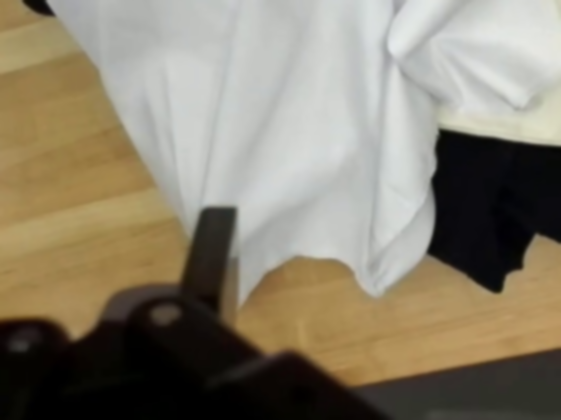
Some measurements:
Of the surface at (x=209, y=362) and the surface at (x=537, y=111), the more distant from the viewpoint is the surface at (x=537, y=111).
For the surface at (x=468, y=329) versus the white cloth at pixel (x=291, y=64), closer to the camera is the white cloth at pixel (x=291, y=64).
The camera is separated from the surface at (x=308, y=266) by 21.7 inches.
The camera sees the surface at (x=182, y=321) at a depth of 4.5 inches.
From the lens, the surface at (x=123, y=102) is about 18.3 inches away.
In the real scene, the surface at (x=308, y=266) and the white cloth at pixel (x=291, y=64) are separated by 7.4 inches, point to point.
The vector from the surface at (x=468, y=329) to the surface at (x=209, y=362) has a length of 19.2 inches.
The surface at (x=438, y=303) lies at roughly 21.9 inches from the camera.
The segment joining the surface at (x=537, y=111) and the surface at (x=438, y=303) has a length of 7.2 inches.
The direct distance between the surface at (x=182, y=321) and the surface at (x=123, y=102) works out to 14.6 inches.
